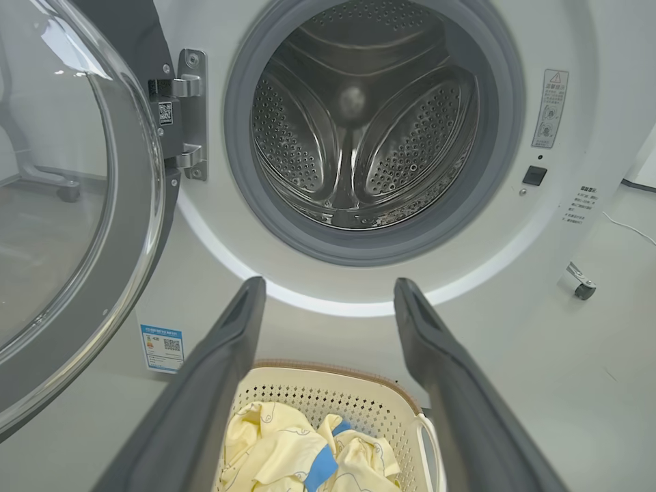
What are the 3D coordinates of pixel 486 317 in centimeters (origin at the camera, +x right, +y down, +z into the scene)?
(23.0, 10.4, 48.7)

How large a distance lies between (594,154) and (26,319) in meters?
0.56

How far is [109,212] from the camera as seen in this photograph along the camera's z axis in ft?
0.90

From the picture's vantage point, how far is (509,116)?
35.6cm

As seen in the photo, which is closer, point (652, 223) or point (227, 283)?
point (227, 283)

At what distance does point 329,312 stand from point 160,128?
0.32 metres

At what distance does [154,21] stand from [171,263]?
0.933 ft

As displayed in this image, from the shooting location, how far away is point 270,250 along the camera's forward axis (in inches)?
18.07

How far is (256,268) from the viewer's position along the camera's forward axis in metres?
0.47

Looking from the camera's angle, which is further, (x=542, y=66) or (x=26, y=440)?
(x=26, y=440)

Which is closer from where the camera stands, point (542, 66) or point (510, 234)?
point (542, 66)

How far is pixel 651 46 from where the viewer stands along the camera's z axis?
304 mm

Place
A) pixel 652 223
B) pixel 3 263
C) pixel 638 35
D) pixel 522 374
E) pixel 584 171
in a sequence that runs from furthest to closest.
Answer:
pixel 652 223 → pixel 522 374 → pixel 584 171 → pixel 638 35 → pixel 3 263

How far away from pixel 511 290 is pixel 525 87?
25.9cm

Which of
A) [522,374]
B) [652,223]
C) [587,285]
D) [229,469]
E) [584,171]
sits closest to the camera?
[584,171]

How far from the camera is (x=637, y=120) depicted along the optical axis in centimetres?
34.2

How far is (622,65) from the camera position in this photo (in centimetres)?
31.4

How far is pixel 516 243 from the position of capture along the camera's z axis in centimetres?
43.0

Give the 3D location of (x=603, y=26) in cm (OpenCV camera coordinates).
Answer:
(25.9, -20.7, 29.7)

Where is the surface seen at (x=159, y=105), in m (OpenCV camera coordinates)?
(-0.153, -0.128, 0.301)

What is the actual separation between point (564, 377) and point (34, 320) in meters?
0.97

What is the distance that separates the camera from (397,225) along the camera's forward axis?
0.46 metres

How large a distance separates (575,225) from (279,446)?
470 millimetres
